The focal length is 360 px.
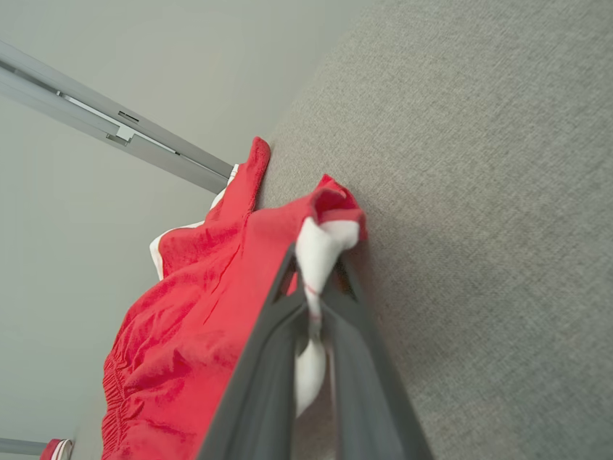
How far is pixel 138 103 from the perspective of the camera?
2.013 feet

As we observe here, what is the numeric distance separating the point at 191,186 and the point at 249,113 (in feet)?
0.614

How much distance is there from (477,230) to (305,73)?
0.599 meters

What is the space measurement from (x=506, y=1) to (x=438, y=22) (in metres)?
0.044

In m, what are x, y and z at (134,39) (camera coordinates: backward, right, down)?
(-0.559, -0.278, -0.309)

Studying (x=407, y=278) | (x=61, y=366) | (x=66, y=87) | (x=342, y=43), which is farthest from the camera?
(x=61, y=366)

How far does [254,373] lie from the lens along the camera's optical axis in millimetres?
64

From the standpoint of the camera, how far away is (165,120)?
0.641m

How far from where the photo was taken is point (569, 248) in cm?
11.3

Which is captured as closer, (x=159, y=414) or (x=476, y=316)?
(x=476, y=316)

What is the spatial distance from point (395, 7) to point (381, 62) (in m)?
0.055

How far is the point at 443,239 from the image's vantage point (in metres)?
0.150

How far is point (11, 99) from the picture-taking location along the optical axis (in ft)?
1.798

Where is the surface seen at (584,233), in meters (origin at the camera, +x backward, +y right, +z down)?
(-0.111, 0.087, 0.001)

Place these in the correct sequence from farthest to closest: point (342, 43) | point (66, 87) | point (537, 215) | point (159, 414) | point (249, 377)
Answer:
point (66, 87), point (342, 43), point (159, 414), point (537, 215), point (249, 377)

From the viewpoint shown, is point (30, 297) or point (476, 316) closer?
point (476, 316)

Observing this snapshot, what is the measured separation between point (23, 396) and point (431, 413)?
1111 millimetres

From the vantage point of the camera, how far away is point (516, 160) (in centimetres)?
13.7

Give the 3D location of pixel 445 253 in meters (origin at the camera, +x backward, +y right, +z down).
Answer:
(-0.147, 0.057, 0.010)

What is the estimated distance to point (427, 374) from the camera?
5.27 inches

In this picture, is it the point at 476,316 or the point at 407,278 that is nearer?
the point at 476,316

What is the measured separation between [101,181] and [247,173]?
45.8 centimetres

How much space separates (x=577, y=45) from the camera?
134 mm
